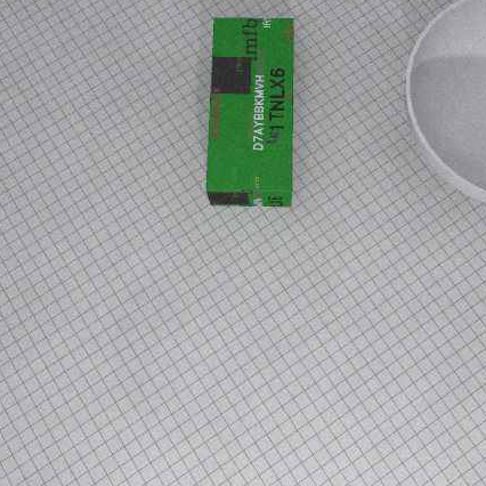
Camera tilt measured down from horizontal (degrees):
76°
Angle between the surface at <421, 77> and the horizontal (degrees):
61°
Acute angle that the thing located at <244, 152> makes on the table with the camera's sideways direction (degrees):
88°
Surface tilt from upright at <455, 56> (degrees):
40°
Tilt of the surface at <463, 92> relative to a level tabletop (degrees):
13°
